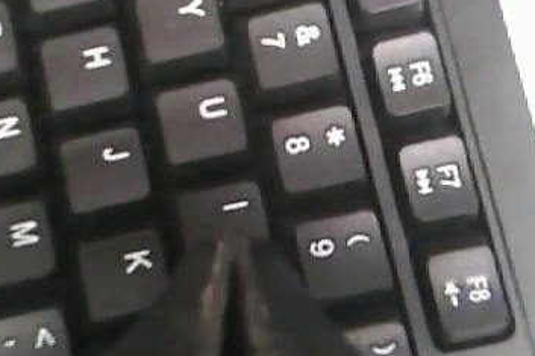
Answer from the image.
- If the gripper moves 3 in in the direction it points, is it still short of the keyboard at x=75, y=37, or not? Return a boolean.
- False
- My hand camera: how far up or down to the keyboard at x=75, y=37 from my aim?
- 1.6 in up.
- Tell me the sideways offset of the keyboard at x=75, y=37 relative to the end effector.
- 1.1 in left.
